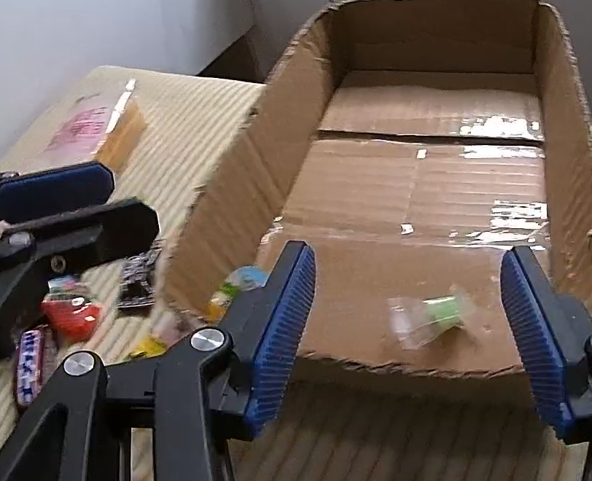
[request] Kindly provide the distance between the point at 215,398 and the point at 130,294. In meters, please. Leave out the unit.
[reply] 0.207
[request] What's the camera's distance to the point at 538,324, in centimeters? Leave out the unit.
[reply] 8.1
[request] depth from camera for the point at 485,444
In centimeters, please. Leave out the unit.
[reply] 16.5
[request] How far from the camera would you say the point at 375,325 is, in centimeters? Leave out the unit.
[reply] 20.9
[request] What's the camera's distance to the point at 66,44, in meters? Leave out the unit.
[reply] 0.479
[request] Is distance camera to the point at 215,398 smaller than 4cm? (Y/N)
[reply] N
